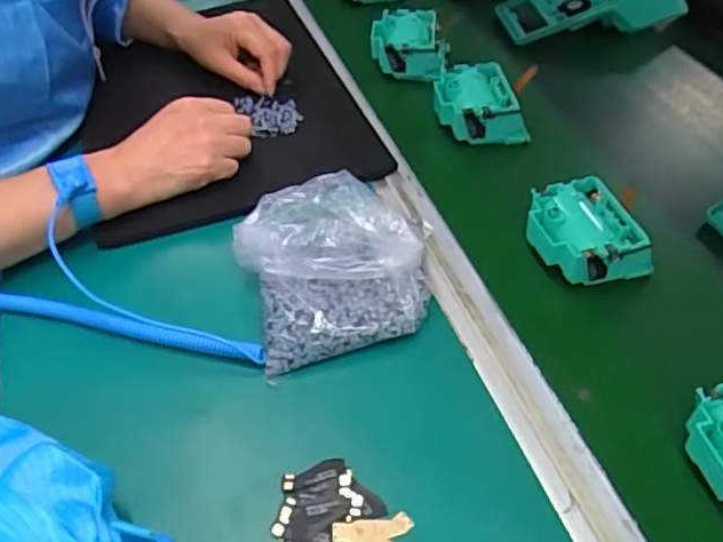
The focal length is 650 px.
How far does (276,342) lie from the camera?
0.424 meters

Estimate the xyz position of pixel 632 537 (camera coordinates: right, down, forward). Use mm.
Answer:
(146, 145, 362)

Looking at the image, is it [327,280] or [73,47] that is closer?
[327,280]

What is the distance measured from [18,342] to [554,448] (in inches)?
14.70

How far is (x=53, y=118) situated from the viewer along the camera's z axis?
0.560 metres

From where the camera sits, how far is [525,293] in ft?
1.611

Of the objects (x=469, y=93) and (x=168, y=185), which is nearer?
(x=168, y=185)

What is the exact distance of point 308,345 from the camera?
1.384 ft

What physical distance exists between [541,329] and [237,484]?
236mm

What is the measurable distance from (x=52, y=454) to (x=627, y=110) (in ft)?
1.996

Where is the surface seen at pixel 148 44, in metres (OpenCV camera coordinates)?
(-0.230, -0.245, 0.696)

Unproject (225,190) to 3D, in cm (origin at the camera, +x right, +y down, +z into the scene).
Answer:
(-11.2, -6.7, 53.6)

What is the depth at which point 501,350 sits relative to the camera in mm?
445

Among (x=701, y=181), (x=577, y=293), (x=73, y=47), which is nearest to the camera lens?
(x=577, y=293)

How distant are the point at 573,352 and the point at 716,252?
0.163m

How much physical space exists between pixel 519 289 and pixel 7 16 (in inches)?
17.07

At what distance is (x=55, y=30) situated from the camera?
514 millimetres

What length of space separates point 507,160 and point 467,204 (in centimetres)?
5.5

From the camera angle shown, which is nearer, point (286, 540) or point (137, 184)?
point (286, 540)

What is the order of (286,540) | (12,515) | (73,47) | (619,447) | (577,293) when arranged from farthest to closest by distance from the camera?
(73,47), (577,293), (619,447), (286,540), (12,515)

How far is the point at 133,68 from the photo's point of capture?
67.5 cm

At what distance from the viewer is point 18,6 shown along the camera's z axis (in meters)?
0.481

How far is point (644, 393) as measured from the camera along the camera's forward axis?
436mm
